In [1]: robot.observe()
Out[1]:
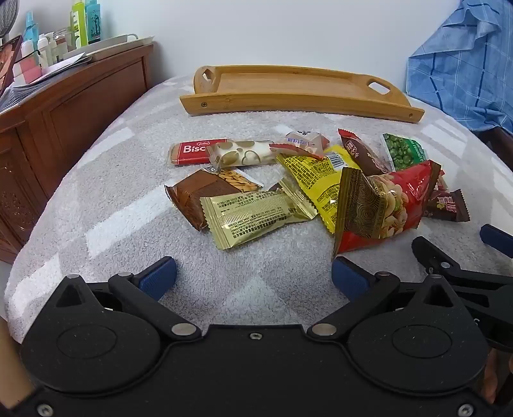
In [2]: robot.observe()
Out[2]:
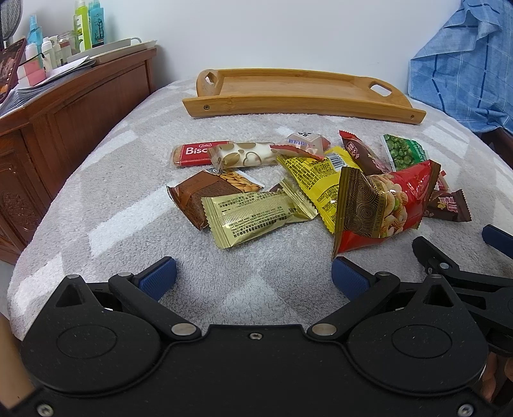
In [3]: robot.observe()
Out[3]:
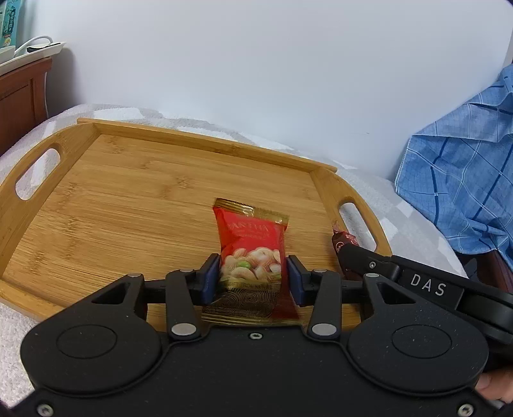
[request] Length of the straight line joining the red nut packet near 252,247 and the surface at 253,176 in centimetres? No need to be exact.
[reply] 16 cm.
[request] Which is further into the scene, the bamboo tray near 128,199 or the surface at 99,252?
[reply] The bamboo tray near 128,199.
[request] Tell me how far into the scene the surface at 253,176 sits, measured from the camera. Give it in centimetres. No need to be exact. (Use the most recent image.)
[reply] 29 cm.
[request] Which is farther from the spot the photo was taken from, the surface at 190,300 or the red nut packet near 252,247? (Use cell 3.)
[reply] The red nut packet near 252,247.
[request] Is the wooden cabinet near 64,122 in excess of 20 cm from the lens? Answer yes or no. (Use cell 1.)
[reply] Yes.
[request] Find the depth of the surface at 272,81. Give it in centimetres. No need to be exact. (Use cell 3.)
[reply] 41 cm.
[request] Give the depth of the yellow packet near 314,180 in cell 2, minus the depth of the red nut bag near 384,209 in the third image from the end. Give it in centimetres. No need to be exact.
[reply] 5 cm.
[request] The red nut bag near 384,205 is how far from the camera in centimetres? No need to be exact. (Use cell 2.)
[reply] 13 cm.
